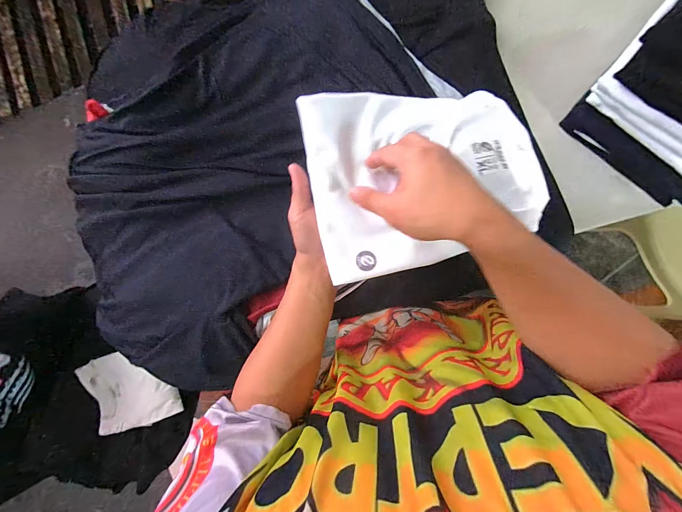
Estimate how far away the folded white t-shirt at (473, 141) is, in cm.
34.5
